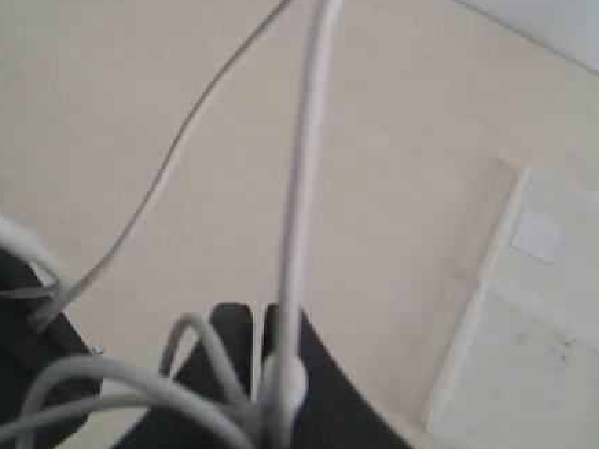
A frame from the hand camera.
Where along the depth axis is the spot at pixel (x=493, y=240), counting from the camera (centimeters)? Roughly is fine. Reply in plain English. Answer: Somewhere near 42 centimetres.
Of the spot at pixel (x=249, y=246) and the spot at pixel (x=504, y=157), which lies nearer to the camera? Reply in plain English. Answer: The spot at pixel (x=249, y=246) is closer.
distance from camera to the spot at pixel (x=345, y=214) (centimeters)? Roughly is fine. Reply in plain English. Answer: 41 centimetres.
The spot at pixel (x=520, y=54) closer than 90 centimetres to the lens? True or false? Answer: True
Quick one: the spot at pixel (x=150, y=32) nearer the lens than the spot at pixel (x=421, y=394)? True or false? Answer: False
